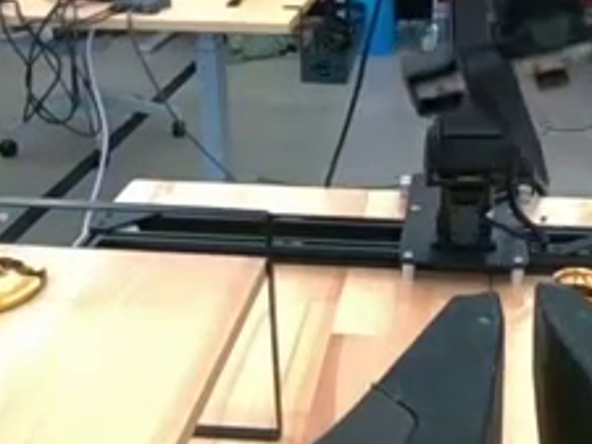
Looking at this photo, what's the depth of the point at x=19, y=390?
0.47 m.
For this image, determine the depth of the point at x=17, y=195.
3.06 m.
Need depth of the point at x=67, y=190 from the camera.
3.09 m.
How much distance separates the camera from the point at x=367, y=143?
3.37 m.
What's the depth of the point at x=398, y=114 in this frame?
3.68 m.
What depth does the camera see the point at x=182, y=361 at?
0.48 m.
Range to the point at x=148, y=369?
0.47 m.
